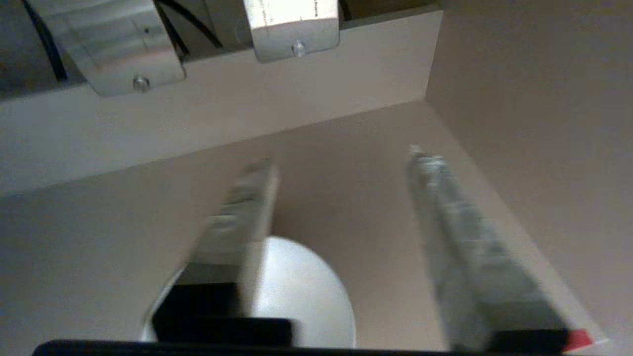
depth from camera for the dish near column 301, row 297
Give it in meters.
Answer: 0.211
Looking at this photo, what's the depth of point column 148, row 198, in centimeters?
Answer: 31.4
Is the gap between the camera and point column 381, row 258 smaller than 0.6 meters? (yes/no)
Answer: Yes
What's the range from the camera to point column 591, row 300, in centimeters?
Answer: 20.7
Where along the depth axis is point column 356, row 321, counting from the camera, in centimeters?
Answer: 23.2
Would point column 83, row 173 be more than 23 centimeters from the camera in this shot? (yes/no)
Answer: Yes
